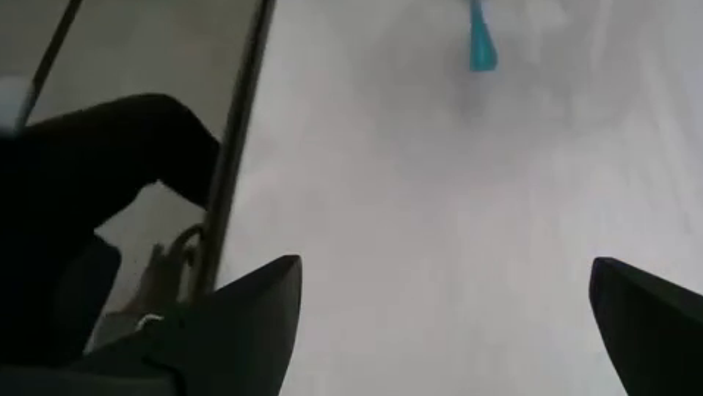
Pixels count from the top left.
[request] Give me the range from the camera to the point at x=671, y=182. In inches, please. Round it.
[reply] around 9 in
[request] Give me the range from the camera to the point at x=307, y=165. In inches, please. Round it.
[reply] around 13 in
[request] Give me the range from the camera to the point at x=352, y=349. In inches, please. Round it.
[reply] around 10 in
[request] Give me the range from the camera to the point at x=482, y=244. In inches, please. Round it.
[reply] around 10 in
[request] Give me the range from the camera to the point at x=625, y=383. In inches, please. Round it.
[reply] around 4 in
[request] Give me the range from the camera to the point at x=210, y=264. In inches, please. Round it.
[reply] around 12 in
